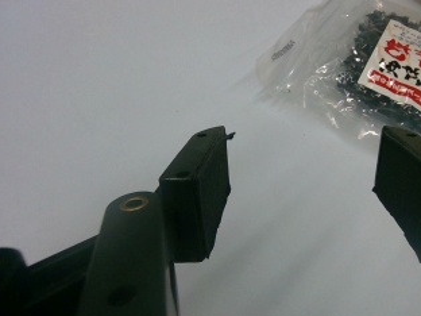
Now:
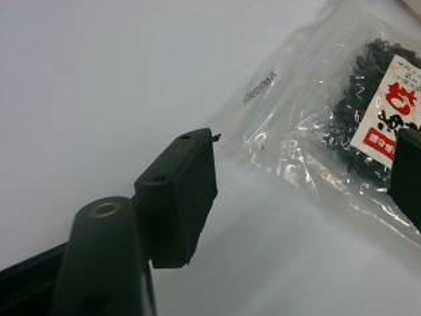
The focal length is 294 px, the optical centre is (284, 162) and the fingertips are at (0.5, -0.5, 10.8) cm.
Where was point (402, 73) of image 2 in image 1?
[398, 32]
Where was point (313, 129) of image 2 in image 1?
[327, 72]
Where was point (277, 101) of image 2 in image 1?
[297, 59]
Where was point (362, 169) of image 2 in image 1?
[368, 99]
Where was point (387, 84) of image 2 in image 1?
[385, 40]
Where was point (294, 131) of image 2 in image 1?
[313, 75]
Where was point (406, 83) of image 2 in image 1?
[401, 39]
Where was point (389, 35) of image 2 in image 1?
[386, 7]
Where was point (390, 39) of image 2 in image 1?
[387, 10]
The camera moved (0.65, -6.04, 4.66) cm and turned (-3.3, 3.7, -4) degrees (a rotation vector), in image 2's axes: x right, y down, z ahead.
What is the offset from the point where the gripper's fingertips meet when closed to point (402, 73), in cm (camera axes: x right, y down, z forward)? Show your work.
Match in image 1: (398, 32)
Lens distortion: small
Corrected for the turn = (398, 32) rotated by (3.3, -3.7, 4) degrees = (389, 22)
Parallax in y = 22 − 73 = -51 px
Pixels from centre = 22 − 162 = -140 px
Depth = (focal length × move down − pixels from centre × move ahead) / parallax = (294 × (-6.04) − (-140) × 4.66) / (-51) = (-1775.76 − (-652.4)) / (-51) = -1123.36 / (-51) = 22.0 cm
Right of the camera = (x − centre x) × depth / focal length = (402 − 284) × 22.0 / 294 = 8.8 cm
Down from the camera = (y − centre y) × depth / focal length = (73 − 162) × 22.0 / 294 = -6.7 cm
Offset = (right, down, depth) − fingertips = (8.8, -6.7, 22.0) − (0.5, -0.5, 10.8) = (8.3, -6.2, 11.2) cm
Would the fingertips close on that exact spot? no
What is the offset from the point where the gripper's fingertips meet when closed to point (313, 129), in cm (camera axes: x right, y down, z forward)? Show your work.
Match in image 1: (327, 72)
Lens distortion: small
Corrected for the turn = (327, 72) rotated by (3.3, -3.7, 4) degrees = (315, 57)
Parallax in y = 57 − 129 = -72 px
Pixels from centre = 57 − 162 = -105 px
Depth = (focal length × move down − pixels from centre × move ahead) / parallax = (294 × (-6.04) − (-105) × 4.66) / (-72) = (-1775.76 − (-489.3)) / (-72) = -1286.46 / (-72) = 17.9 cm
Right of the camera = (x − centre x) × depth / focal length = (313 − 284) × 17.9 / 294 = 1.8 cm
Down from the camera = (y − centre y) × depth / focal length = (129 − 162) × 17.9 / 294 = -2.0 cm
Offset = (right, down, depth) − fingertips = (1.8, -2.0, 17.9) − (0.5, -0.5, 10.8) = (1.3, -1.5, 7.1) cm
Would the fingertips close on that exact spot? no
